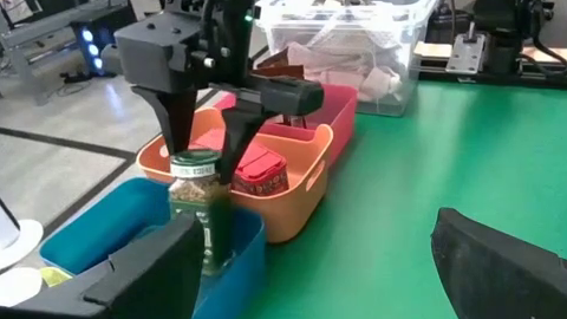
Give the pixel coordinates of an orange bin. Answer: (285,200)
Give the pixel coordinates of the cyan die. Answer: Cyan die not found
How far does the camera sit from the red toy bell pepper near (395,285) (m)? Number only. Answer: Not in view
Point to a blue bin. Answer: (113,219)
Depth estimate for the green mat near (373,266), please. Use m. Number only. Answer: 0.385
